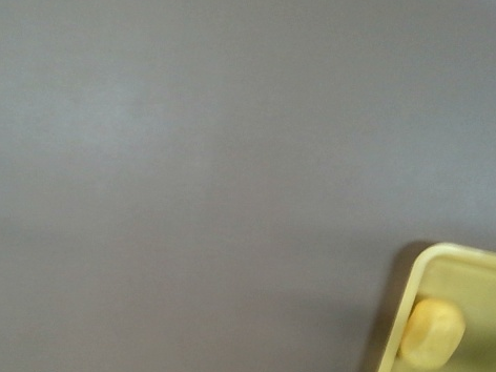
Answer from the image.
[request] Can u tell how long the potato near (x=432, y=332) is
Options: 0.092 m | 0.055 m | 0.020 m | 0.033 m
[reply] 0.092 m
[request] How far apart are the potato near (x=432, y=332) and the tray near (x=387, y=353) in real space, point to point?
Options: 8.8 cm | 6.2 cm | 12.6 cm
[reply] 6.2 cm
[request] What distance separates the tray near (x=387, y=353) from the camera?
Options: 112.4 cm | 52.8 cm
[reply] 52.8 cm
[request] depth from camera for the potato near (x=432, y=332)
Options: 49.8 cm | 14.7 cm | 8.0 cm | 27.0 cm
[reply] 49.8 cm
